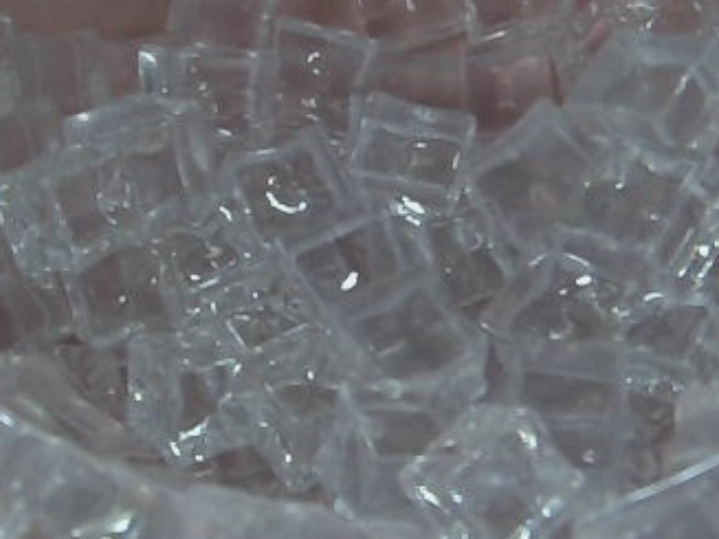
Next, the distance between pixel x=383, y=95 and pixel x=16, y=205. (Unit: millimeters) No need to be exact.
Answer:
84 millimeters
Is the gap between the camera and pixel x=16, y=205 smaller than 90 millimeters?
Answer:
no
Tell me how far into the scene pixel x=662, y=520 sits, measured from the camera. (Unit: millimeters) No need to be exact.
Answer:
128 millimeters
Which would the camera see as farther away: pixel x=247, y=144 or pixel x=14, y=144?
Answer:
pixel x=247, y=144
depth from camera for pixel x=445, y=56
(Unit: millimeters) No need to be exact.
Answer:
229 millimeters
Work out how far pixel x=423, y=531 is from the camera's viewpoint. (Unit: millimeters) No need to be exact.
Answer:
151 millimeters
